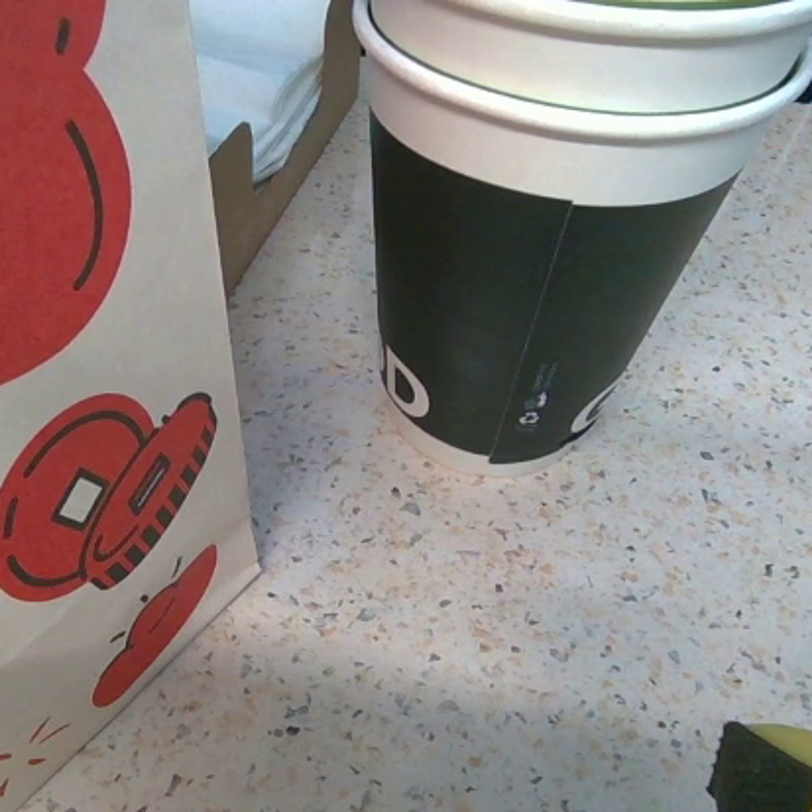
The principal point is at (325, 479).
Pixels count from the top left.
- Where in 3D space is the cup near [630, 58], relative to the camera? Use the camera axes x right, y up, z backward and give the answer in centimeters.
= (4.9, 6.8, -12.3)
